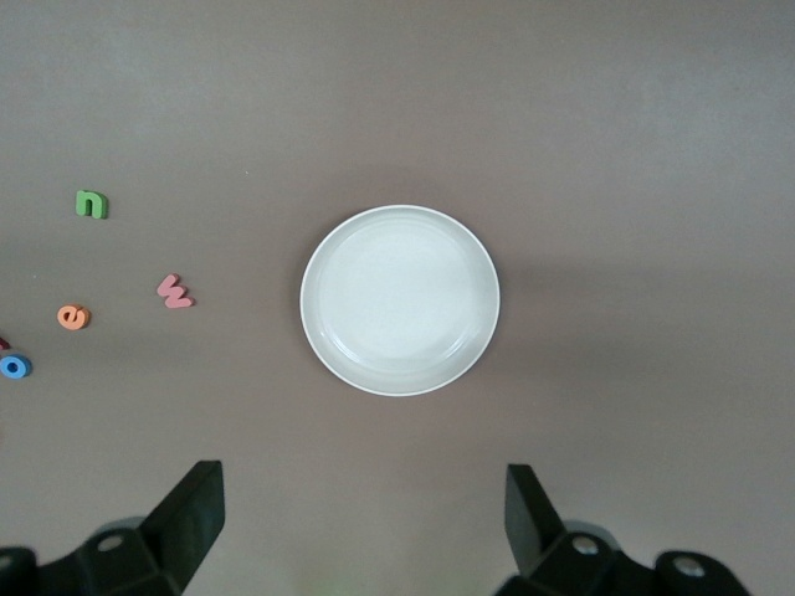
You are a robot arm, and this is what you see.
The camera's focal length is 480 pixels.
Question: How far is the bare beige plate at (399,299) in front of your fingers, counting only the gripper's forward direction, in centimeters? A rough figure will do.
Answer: 34

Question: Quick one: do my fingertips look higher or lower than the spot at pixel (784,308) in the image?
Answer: Lower.

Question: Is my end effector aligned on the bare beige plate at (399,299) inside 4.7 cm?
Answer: Yes.

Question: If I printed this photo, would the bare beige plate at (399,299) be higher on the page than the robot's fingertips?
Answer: Yes.

